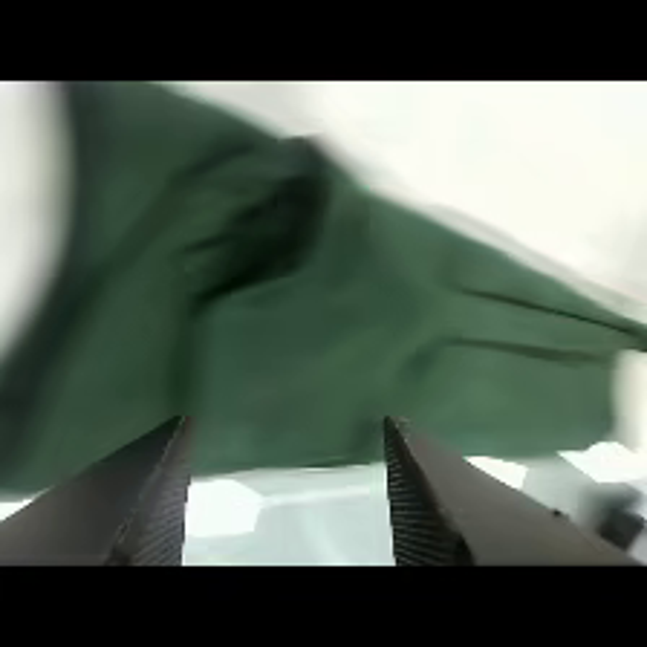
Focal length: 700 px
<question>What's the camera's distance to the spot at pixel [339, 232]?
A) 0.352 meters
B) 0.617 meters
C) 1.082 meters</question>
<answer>A) 0.352 meters</answer>
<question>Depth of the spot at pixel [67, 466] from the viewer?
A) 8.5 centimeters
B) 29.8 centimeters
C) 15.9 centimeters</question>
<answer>B) 29.8 centimeters</answer>
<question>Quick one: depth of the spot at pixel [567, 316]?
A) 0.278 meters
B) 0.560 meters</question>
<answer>B) 0.560 meters</answer>
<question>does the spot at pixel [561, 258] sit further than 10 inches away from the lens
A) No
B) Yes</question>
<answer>B) Yes</answer>
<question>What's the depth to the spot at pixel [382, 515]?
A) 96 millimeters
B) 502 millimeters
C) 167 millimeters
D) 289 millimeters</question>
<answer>B) 502 millimeters</answer>
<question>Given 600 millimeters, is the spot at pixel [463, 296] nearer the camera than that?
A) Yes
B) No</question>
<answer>A) Yes</answer>
